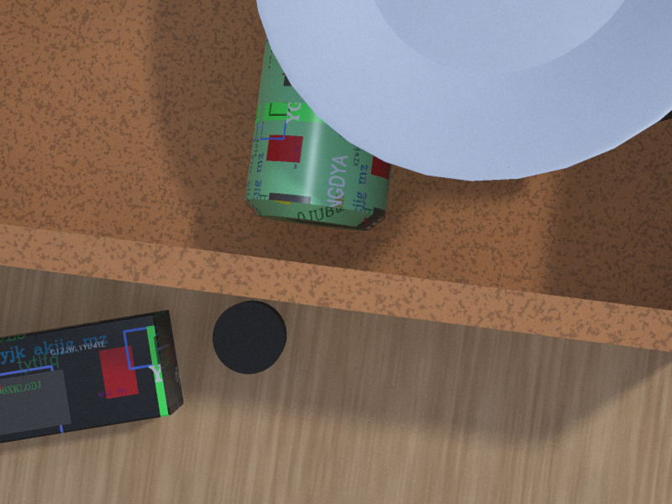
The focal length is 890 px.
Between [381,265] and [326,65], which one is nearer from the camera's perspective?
[326,65]

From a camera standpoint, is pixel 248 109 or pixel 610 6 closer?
pixel 610 6

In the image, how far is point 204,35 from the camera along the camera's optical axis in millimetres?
420

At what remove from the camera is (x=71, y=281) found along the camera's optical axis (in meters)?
0.42

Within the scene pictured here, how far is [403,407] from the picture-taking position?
420 mm

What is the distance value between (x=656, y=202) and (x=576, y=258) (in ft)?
0.15

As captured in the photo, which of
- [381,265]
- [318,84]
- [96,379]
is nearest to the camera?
[318,84]

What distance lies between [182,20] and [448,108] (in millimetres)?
159

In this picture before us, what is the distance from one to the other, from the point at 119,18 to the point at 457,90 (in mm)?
182

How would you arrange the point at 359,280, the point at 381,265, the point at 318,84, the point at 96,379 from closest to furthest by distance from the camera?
the point at 359,280
the point at 318,84
the point at 96,379
the point at 381,265

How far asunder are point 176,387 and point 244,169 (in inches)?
4.17

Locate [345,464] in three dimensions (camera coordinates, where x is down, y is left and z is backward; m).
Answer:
(0.100, -0.005, -0.419)

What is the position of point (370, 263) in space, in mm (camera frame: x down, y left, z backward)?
(5, -16, -418)

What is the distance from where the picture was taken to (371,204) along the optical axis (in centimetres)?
36.8

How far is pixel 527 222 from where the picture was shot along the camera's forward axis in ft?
1.37

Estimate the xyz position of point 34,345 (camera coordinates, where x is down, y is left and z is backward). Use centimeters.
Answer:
(4.0, 13.0, -38.5)

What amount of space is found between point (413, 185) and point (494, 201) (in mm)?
39

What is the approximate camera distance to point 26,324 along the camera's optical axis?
0.42 meters

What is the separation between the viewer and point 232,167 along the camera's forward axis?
0.42 m

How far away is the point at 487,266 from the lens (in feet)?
1.37

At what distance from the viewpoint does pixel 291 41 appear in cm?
33.8

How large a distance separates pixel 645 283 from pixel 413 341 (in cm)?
11.2
